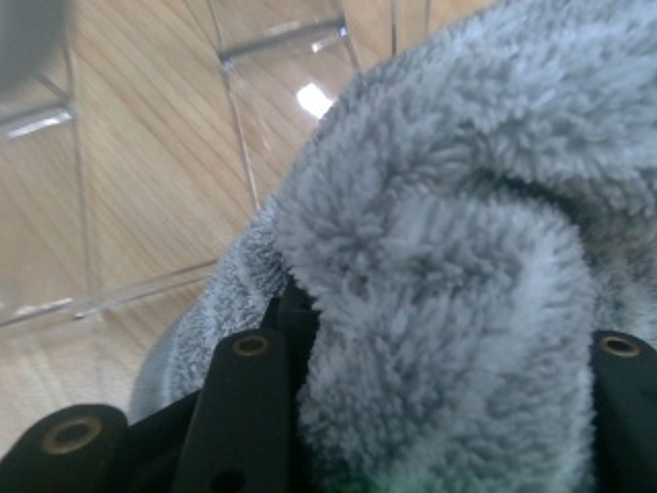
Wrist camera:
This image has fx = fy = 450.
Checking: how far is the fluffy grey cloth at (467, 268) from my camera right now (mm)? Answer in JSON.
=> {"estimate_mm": 64}
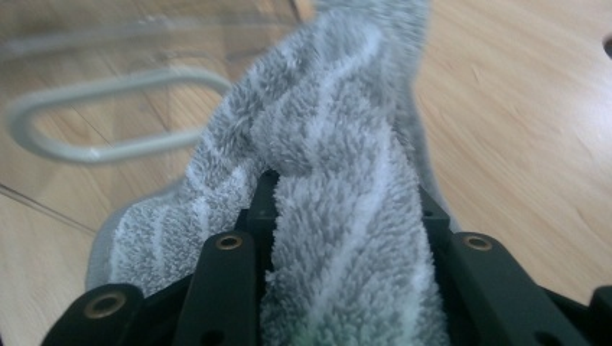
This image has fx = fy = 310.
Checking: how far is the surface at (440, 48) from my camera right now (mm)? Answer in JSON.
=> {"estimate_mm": 291}
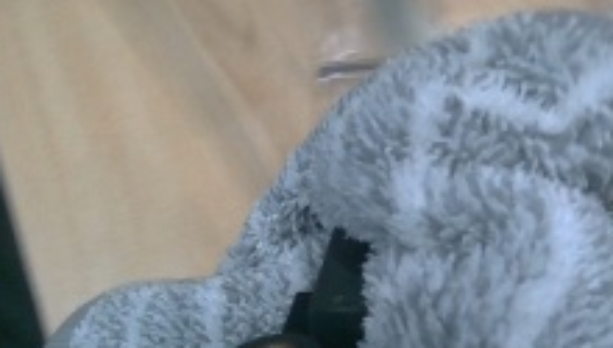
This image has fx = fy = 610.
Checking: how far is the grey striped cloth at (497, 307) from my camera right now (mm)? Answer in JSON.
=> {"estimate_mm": 68}
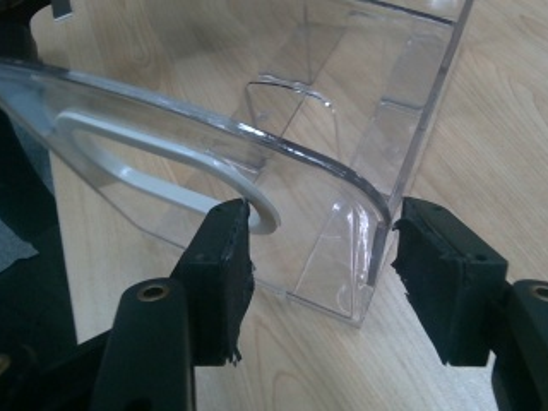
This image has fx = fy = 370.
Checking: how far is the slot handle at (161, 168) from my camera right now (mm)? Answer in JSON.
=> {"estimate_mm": 276}
